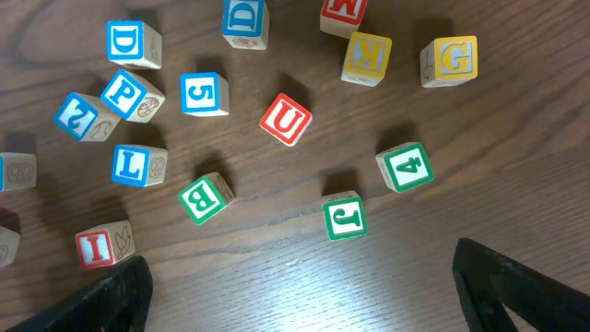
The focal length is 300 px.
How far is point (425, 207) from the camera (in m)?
0.25
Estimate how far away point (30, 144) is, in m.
0.28
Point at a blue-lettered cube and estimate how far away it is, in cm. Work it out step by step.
Location: (140, 160)
Edges: (136, 185), (142, 146)
Size in the image = √((142 − 136)² + (185 − 146)²) = 39 px
Physical size ≈ 3.2 cm
Distance from the camera = focal length × physical size ÷ size in the image = 300 × 3.2 ÷ 39 = 24.6 cm
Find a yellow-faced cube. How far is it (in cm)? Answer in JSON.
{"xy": [449, 55], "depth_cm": 21.6}
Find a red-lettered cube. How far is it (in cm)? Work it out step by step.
Location: (286, 121)
Edges: (269, 108), (303, 132)
Size in the image = √((303 − 269)² + (132 − 108)²) = 42 px
Physical size ≈ 3.2 cm
Distance from the camera = focal length × physical size ÷ size in the image = 300 × 3.2 ÷ 42 = 22.9 cm
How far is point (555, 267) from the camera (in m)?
0.25
